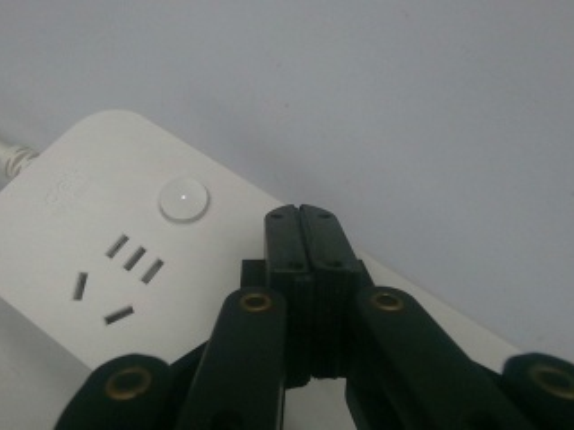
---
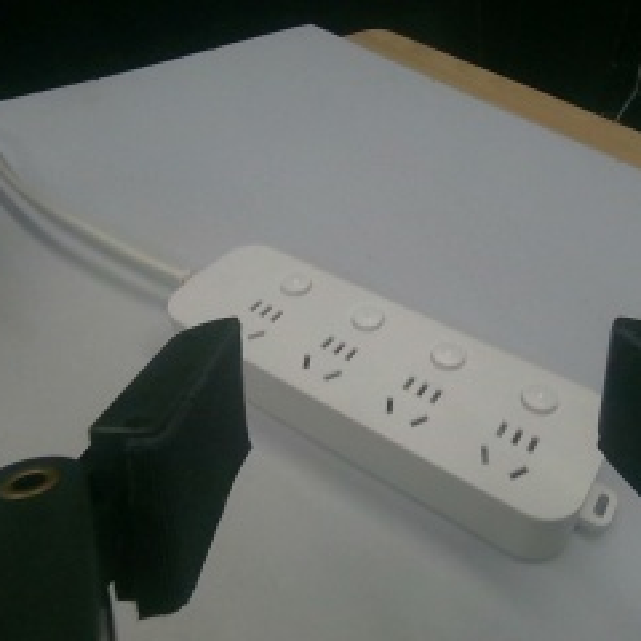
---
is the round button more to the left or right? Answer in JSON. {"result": "right"}
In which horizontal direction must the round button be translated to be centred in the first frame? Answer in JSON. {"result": "right"}
